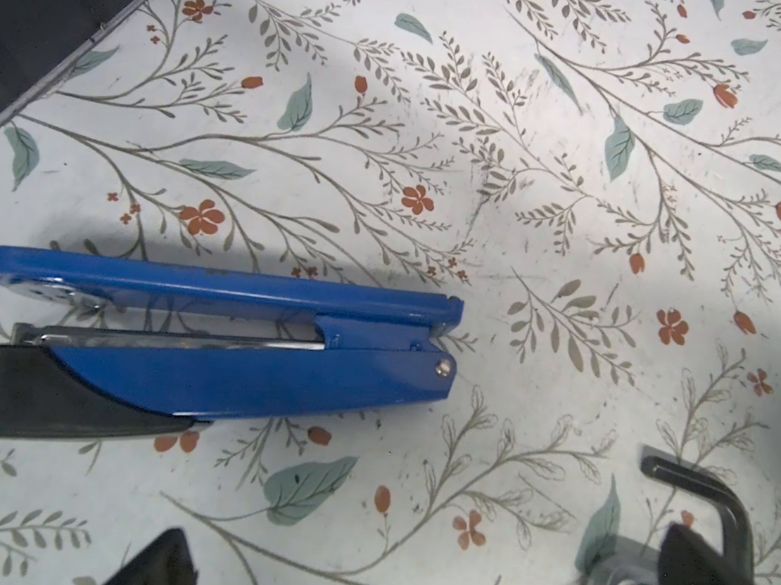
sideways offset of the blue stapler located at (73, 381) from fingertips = 4.0 inches left
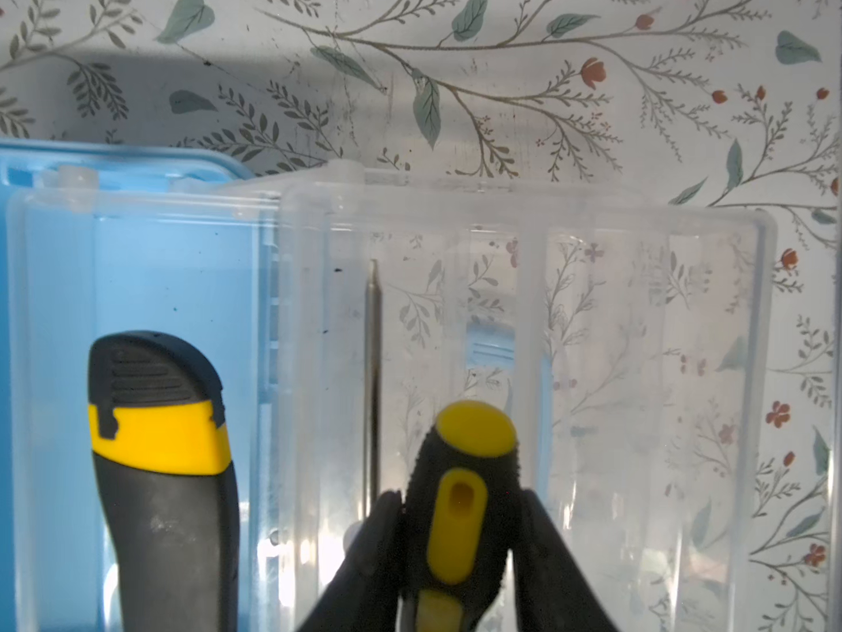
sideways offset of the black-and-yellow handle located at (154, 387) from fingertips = 3.7 inches left
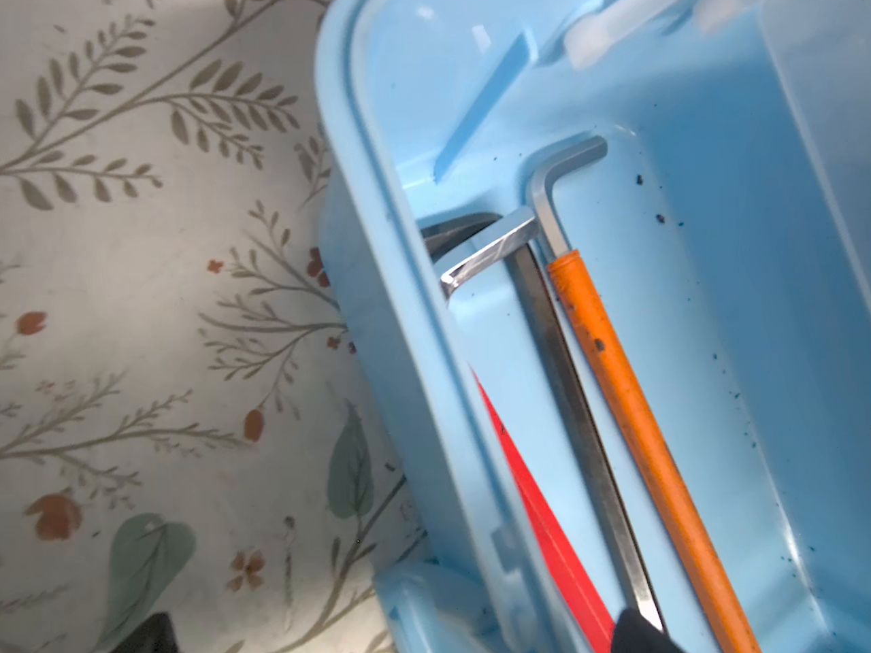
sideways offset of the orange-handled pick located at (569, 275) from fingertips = 2.4 inches right
